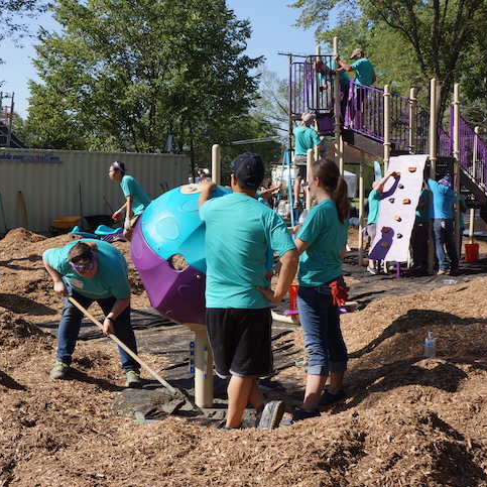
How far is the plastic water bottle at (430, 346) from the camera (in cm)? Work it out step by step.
Edge pixels: (430, 331), (429, 357)
Real span ~ 20.0 cm
Span in pixels = sqrt((430 - 429)**2 + (357 - 331)**2) = 26 px
Focal length ~ 740 px
Depth = focal length * real span / span in pixels = 740 * 20.0 / 26 = 569.2 cm
